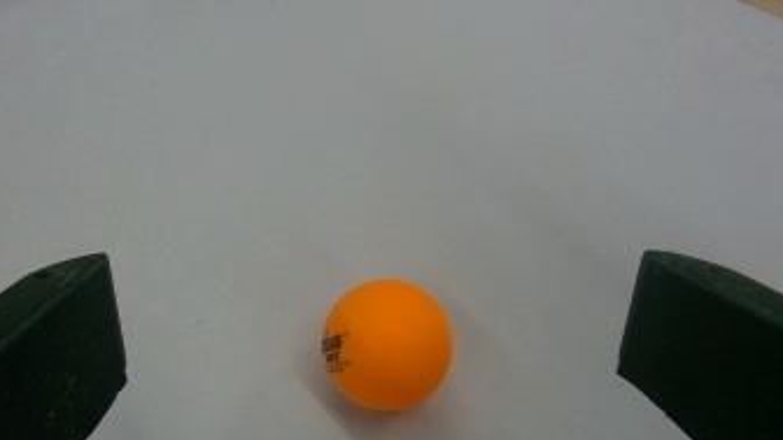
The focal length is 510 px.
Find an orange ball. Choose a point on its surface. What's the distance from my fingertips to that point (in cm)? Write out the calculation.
Where the fingertips would meet: pixel (374, 308), depth ~ 11.2 cm
Orange ball: pixel (388, 331), depth ~ 14.2 cm
Ahead = object depth - fingertip depth = 14.2 - 11.2 = 3.0 cm
Right of the fingertips ~ 0.6 cm
Down from the fingertips ~ 0.8 cm
Straight-line distance = sqrt(ahead**2 + right**2 + down**2) = sqrt(3.0**2 + 0.6**2 + 0.8**2) = 3.2 cm
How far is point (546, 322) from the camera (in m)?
0.180
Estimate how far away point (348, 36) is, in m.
0.261
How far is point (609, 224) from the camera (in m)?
0.198
